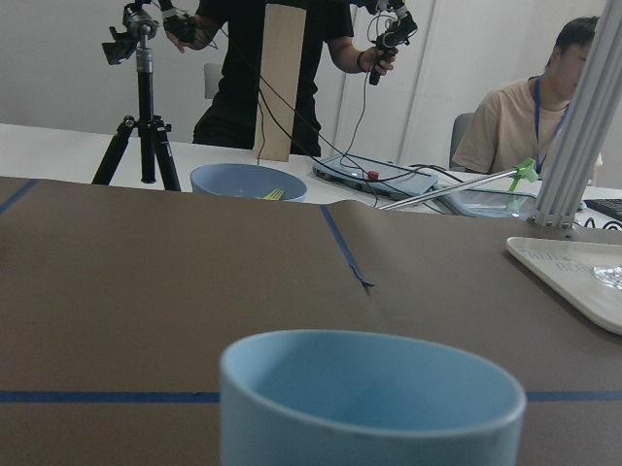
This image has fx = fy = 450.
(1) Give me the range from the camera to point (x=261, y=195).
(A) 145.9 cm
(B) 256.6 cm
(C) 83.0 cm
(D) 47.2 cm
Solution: (C)
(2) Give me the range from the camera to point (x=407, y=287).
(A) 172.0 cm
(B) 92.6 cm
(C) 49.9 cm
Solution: (C)
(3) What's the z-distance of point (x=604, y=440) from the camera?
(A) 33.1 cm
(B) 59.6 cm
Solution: (A)
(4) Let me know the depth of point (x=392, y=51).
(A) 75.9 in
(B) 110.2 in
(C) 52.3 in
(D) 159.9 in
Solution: (C)
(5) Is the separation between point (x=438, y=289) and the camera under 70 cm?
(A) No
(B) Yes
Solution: (B)
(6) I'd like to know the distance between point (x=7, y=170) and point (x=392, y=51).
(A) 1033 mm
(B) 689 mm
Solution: (A)
